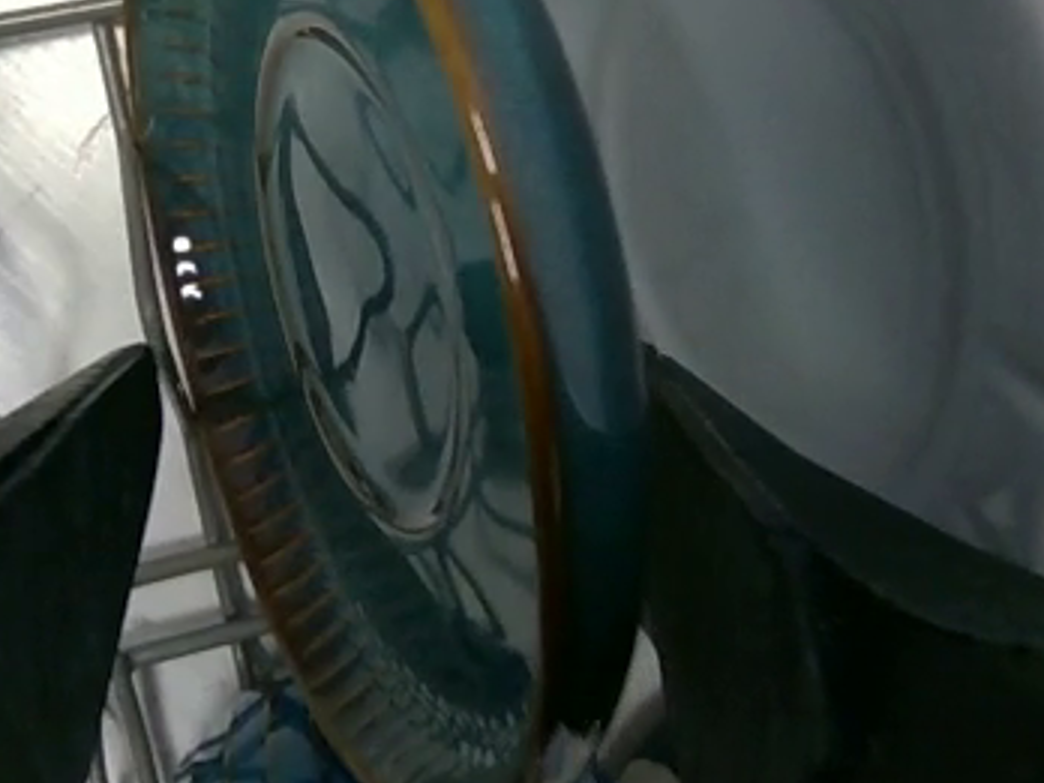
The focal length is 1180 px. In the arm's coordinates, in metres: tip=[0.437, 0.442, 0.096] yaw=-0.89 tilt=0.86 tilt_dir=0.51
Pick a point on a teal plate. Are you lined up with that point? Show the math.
Teal plate: pixel (388, 256)
Going straight down, the gripper lands at: (382, 375)
Error right in the picture ≈ 0.001 m
Error up in the picture ≈ 0.016 m
Picture right, in the arm's axes = (cos(yaw), sin(yaw)) = (cos(-0.89), sin(-0.89)) = (0.629, -0.777)
Picture up, in the arm's axes = (-sin(yaw), cos(yaw)) = (0.777, 0.629)
Move = error right * picture right + error up * picture up = 0.001 * (0.629, -0.777) + 0.016 * (0.777, 0.629) = (0.013, 0.009) m
Goal = tip + move = (0.437, 0.442) + (0.013, 0.009) = (0.450, 0.451) m
Length of the move = sqrt(0.013^2 + 0.009^2) = 0.016 m
Lined up (within 0.02 m)? 0.016 < 0.02, so yes
